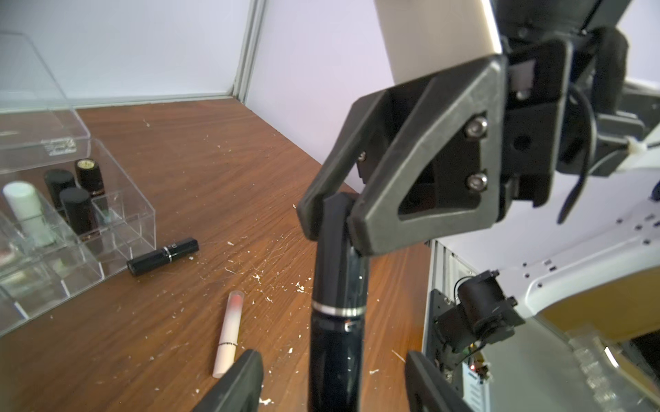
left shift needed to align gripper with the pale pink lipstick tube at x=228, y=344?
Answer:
Yes.
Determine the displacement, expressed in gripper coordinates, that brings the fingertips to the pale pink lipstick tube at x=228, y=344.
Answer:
Left 113 mm, down 139 mm, forward 111 mm.
